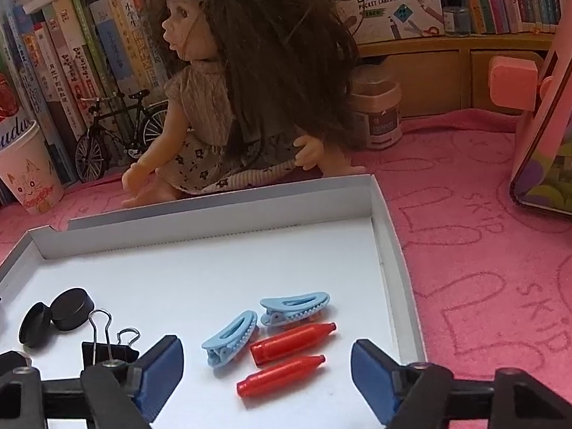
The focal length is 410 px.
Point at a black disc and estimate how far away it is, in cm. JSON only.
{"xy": [73, 306], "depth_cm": 26.3}
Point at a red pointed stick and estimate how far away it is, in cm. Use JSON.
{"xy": [295, 340], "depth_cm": 20.8}
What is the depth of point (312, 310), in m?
0.22
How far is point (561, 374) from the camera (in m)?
0.16
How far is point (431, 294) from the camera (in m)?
0.23
